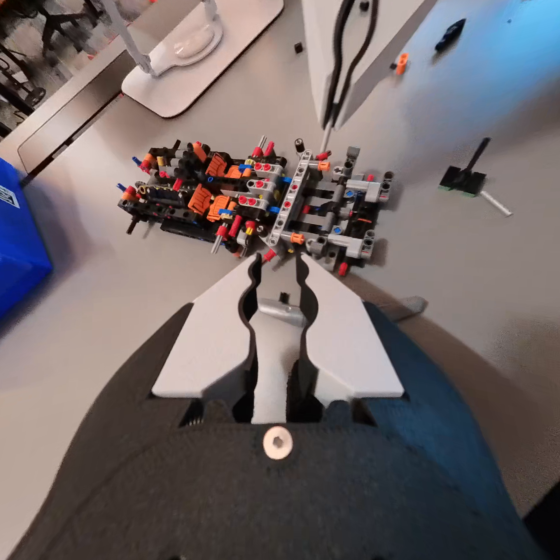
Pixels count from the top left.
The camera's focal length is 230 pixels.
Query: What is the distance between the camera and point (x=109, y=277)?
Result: ~24.3 centimetres
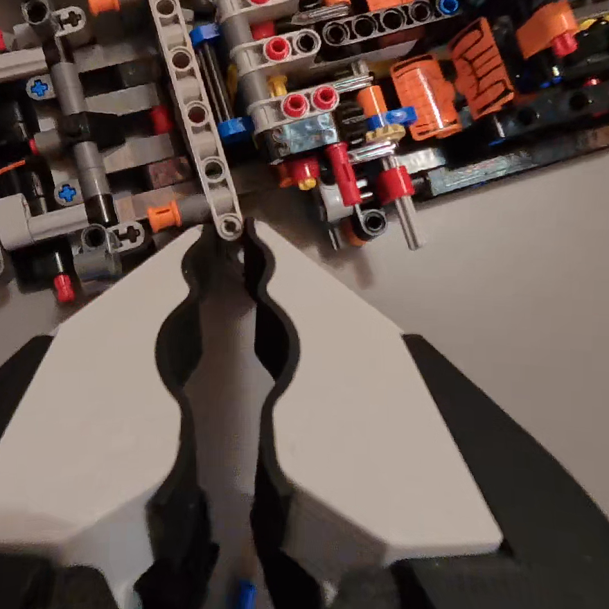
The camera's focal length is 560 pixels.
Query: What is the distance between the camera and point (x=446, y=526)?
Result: ~6.9 centimetres
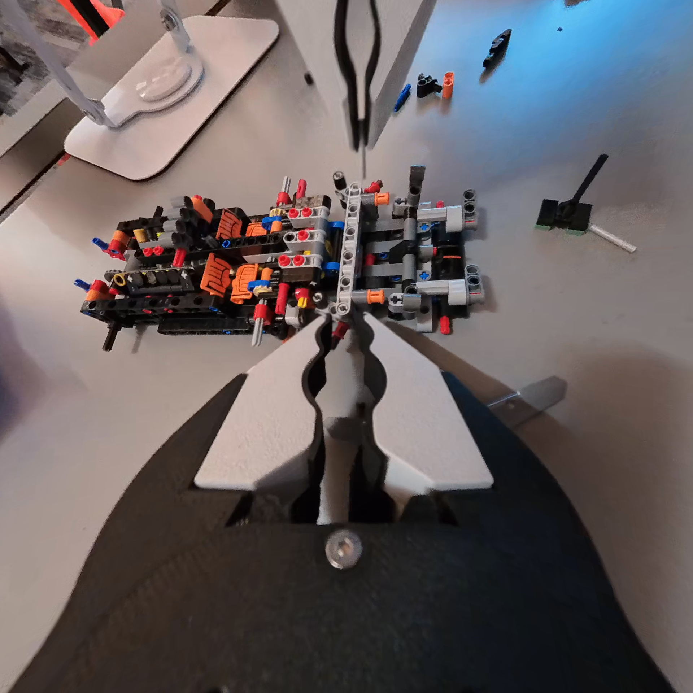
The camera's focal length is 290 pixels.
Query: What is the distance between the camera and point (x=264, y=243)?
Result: ~16.9 centimetres
